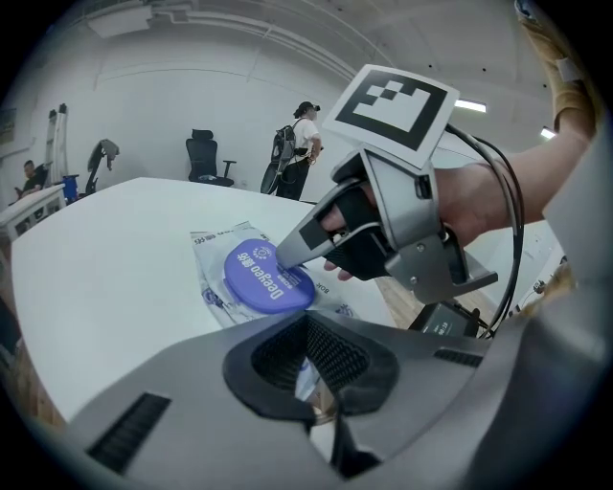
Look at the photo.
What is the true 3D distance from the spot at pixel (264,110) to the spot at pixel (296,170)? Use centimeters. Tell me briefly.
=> 150.0 cm or so.
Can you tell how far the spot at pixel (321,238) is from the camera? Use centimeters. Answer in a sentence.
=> Its depth is about 12.4 cm.
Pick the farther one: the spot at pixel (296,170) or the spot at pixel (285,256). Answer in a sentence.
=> It's the spot at pixel (296,170).
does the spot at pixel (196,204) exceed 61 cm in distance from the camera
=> No.
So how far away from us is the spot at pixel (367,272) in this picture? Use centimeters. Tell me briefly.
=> 15.1 cm or so.
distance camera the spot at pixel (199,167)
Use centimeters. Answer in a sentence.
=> It's about 164.2 cm away.
